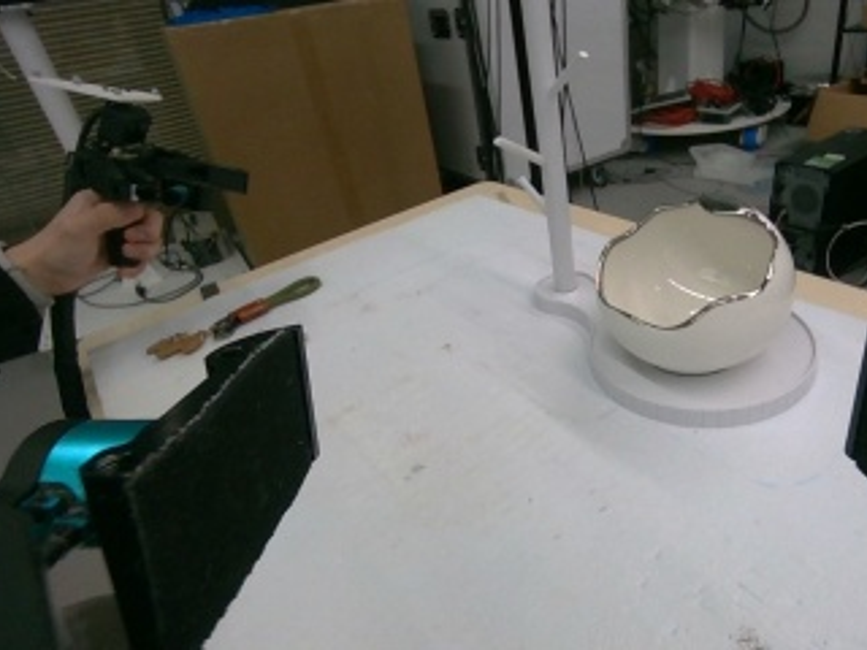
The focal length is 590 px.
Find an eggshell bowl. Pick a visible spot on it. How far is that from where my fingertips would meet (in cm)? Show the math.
Where the fingertips would meet: pixel (563, 369), depth ≈ 11.2 cm
Eggshell bowl: pixel (694, 272), depth ≈ 44.1 cm
Ahead = object depth − fingertip depth = 44.1 − 11.2 = 32.9 cm
Right of the fingertips ≈ 12.6 cm
Down from the fingertips ≈ -4.9 cm
Total distance = √(ahead² + right² + down²) = √(32.9² + 12.6² + (-4.9)²) = 35.6 cm
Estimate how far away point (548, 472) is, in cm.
37.6
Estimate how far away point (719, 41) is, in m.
3.10
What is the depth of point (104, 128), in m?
0.51
